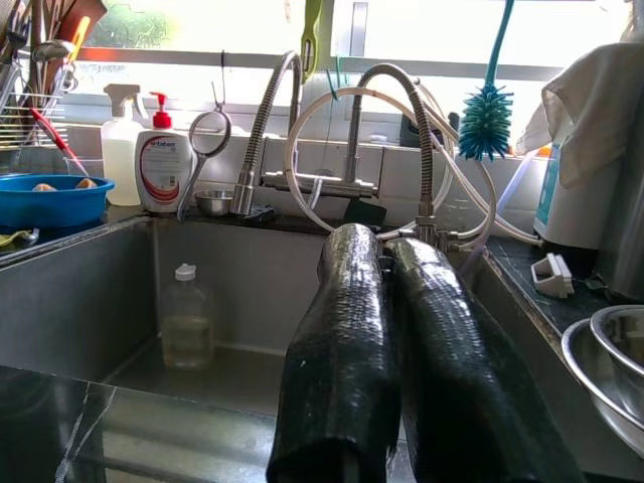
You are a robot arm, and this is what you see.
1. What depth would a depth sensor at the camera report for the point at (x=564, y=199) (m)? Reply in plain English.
The distance from the camera to the point at (x=564, y=199) is 0.497 m.
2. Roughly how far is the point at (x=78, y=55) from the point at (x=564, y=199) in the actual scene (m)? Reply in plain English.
A straight line from the point at (x=78, y=55) to the point at (x=564, y=199) would be 0.824 m long.
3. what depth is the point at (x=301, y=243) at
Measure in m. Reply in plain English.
From where the picture was taken, the point at (x=301, y=243) is about 0.653 m away.
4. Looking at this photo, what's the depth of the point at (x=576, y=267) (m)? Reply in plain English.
The point at (x=576, y=267) lies at roughly 0.505 m from the camera.
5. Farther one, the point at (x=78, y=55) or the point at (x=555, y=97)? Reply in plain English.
Of the point at (x=78, y=55) and the point at (x=555, y=97), the one sitting further away is the point at (x=78, y=55).
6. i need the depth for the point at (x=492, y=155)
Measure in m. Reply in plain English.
Relative to the camera, the point at (x=492, y=155) sits at a depth of 0.486 m.
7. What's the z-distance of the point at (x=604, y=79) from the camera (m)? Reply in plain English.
The point at (x=604, y=79) appears at a camera distance of 0.444 m.
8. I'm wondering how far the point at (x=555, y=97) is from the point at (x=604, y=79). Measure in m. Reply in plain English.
Between the point at (x=604, y=79) and the point at (x=555, y=97), the distance is 0.061 m.
